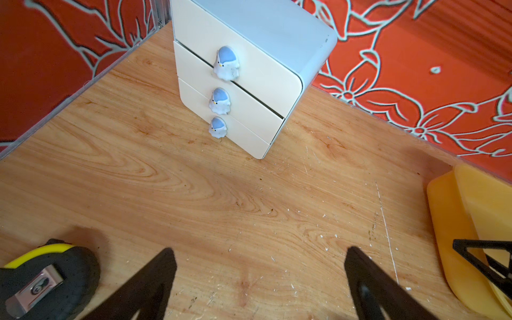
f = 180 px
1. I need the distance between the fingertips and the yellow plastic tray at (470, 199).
Approximately 16.7 inches.
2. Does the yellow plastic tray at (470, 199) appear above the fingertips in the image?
Yes.
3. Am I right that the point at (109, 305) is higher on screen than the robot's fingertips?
No.
